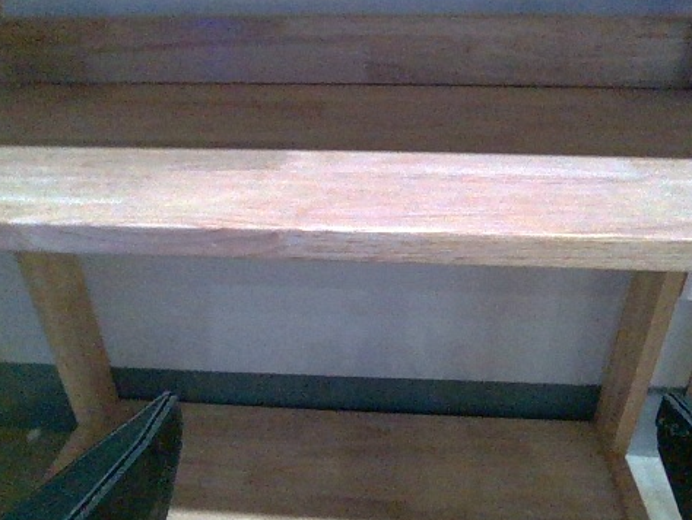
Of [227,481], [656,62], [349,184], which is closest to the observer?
[349,184]

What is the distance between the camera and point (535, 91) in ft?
1.648

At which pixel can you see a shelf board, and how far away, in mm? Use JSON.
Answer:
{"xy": [340, 197], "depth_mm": 315}

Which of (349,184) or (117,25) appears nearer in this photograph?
(349,184)

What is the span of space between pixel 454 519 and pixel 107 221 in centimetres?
49.0

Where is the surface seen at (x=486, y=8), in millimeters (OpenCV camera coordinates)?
(126, -225, 523)

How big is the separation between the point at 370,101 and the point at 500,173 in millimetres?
173

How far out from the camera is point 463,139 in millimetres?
400

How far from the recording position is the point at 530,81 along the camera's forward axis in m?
0.517

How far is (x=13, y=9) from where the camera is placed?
22.06 inches

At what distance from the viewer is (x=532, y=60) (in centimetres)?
50.9

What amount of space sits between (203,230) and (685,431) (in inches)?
9.42

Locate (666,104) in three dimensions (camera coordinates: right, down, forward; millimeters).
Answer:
(259, -126, 463)

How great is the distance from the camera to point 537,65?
510 mm

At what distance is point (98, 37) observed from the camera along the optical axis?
537mm

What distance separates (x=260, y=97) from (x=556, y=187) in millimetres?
279

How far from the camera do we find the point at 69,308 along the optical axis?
26.84 inches

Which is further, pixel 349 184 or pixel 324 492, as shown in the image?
pixel 324 492
